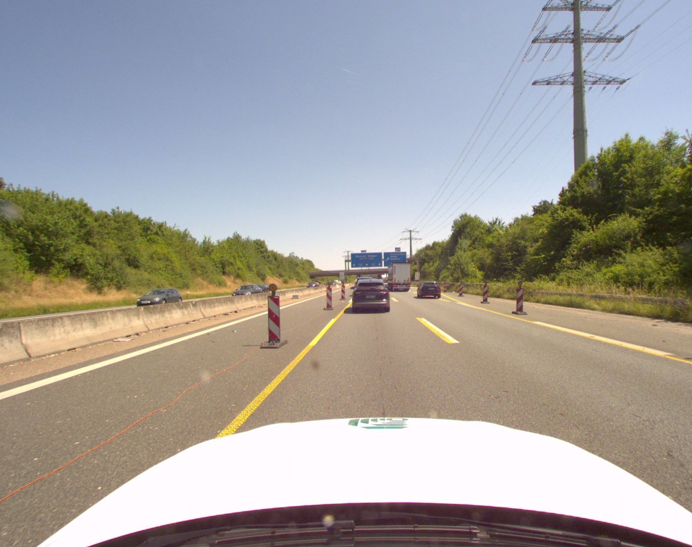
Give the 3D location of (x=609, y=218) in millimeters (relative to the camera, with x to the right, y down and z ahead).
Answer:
(21499, -4386, 28459)

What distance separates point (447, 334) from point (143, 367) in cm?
711

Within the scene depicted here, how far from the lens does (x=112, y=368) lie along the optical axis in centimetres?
691

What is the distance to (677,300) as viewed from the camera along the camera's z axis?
1289cm

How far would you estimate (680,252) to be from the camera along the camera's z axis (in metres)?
19.5

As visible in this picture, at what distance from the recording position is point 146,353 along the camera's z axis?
8.20m

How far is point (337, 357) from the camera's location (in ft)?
24.1

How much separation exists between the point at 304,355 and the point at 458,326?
240 inches

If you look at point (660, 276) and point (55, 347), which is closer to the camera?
point (55, 347)

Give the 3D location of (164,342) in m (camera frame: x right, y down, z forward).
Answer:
(-4.63, 1.76, 9.90)

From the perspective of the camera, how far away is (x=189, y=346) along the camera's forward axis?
9.17 m

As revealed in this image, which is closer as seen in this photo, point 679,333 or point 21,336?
point 21,336

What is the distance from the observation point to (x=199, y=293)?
55.3 metres

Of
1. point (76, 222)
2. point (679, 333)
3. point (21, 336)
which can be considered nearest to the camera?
point (21, 336)

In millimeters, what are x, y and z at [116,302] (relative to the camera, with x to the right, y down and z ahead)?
(-22093, 2790, 37720)

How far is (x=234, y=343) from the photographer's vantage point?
9.45m

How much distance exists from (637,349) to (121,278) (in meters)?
48.5

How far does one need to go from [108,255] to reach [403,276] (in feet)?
117

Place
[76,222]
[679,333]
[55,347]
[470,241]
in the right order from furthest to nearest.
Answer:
[470,241], [76,222], [679,333], [55,347]

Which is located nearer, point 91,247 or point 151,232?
point 91,247

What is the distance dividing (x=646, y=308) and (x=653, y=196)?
13.4 meters

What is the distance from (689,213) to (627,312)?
1133 cm

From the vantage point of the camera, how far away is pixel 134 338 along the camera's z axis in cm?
1065
